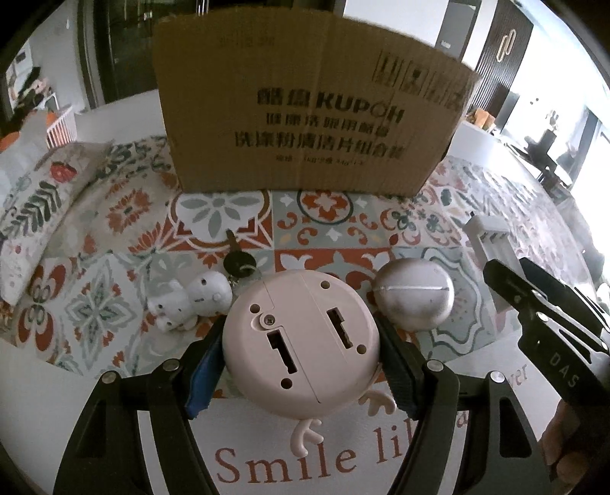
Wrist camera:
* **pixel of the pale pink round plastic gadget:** column 301, row 339
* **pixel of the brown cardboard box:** column 305, row 111
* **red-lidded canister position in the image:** not in this picture
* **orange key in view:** no
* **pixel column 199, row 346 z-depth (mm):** 83
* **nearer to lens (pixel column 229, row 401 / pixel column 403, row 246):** pixel column 229, row 401
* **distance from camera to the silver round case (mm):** 128
